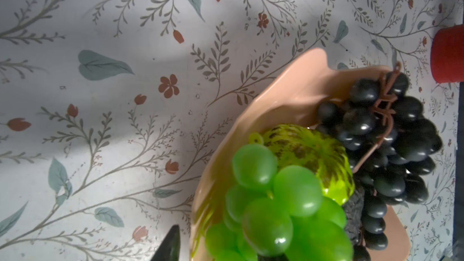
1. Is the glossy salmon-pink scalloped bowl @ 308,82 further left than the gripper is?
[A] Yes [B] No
[B] No
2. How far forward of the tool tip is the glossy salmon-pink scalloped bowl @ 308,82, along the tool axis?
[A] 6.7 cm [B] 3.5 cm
[A] 6.7 cm
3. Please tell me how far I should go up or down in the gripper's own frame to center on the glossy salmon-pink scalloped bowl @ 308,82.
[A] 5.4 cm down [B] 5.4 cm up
[B] 5.4 cm up
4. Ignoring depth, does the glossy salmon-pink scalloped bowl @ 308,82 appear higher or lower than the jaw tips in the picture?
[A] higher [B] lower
[A] higher
